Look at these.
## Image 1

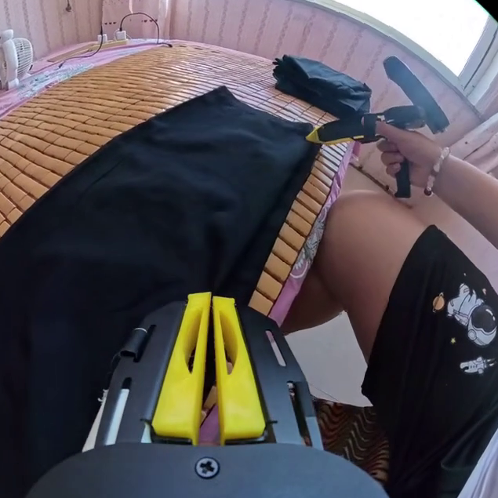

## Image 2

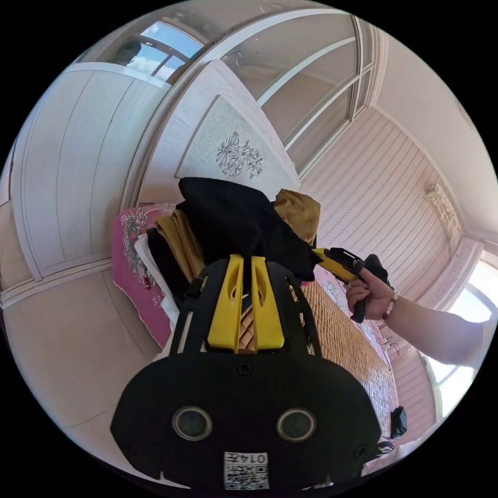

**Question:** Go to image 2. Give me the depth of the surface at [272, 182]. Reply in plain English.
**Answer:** The surface at [272, 182] is at a depth of 44 inches.

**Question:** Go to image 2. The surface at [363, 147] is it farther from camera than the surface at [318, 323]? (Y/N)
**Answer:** Y

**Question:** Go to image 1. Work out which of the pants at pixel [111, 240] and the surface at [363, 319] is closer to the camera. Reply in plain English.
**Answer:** In the depth comparison of the pants at pixel [111, 240] and the surface at [363, 319], the closer one is the pants at pixel [111, 240].

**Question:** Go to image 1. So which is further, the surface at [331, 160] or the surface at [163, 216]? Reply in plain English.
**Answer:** Looking at the surface at [331, 160] and the surface at [163, 216], the one further back is the surface at [331, 160].

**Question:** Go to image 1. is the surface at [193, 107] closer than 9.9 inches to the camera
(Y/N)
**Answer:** N

